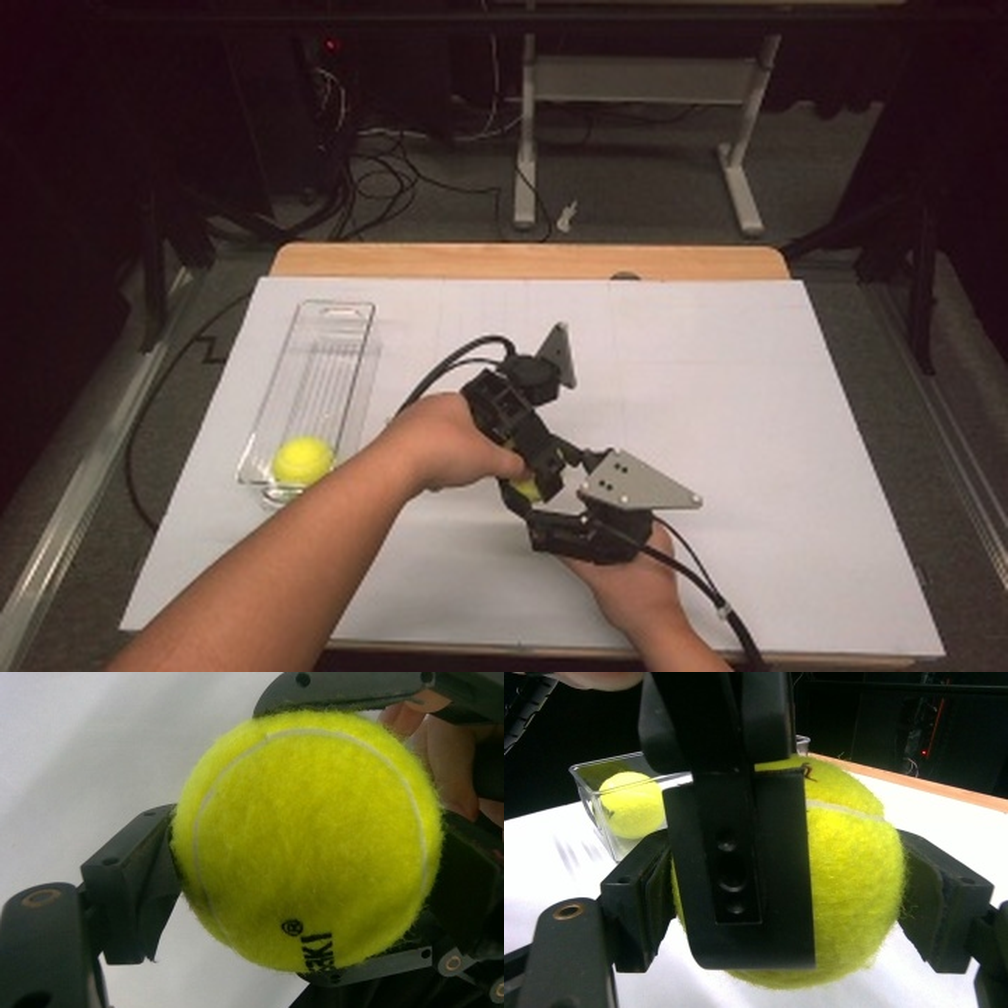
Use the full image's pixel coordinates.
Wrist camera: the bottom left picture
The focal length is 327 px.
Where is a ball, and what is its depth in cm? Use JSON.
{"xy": [304, 838], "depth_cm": 7.3}
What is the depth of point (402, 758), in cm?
7.5
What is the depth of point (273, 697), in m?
0.10
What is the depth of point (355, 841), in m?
0.07
